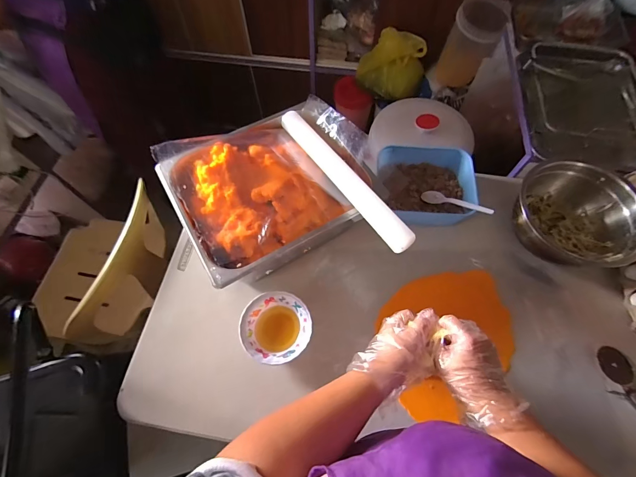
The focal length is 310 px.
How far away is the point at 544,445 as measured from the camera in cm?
32.8

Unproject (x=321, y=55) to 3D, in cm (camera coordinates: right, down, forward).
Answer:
(1.4, -72.4, 121.2)

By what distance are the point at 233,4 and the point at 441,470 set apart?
4.620 feet

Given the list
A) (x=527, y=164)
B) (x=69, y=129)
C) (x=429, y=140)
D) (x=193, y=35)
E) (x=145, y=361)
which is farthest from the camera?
(x=193, y=35)

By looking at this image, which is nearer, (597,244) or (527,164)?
(597,244)

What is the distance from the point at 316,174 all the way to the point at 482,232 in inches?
14.42

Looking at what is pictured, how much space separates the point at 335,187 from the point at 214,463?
15.82 inches

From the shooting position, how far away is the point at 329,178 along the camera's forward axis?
1.767ft

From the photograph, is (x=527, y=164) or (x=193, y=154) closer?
(x=193, y=154)

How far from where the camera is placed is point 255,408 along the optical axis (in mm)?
533

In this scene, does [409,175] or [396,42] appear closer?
[409,175]

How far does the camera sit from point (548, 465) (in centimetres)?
32.1

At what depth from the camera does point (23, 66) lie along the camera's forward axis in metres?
0.85

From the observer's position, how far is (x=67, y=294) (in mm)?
934

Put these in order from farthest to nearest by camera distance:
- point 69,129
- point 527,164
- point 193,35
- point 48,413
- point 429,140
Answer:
point 193,35, point 69,129, point 429,140, point 527,164, point 48,413

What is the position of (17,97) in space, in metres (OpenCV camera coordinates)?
(-0.815, -0.383, 0.831)

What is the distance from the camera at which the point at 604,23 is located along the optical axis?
77.2 cm

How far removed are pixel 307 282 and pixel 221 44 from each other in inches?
43.03

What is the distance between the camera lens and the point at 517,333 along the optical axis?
1.855ft

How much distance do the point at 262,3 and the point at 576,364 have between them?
52.60 inches

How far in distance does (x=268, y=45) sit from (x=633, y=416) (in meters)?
1.42

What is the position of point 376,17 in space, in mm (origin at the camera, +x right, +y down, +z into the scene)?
(207, -778, 1076)

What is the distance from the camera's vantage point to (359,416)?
365 mm
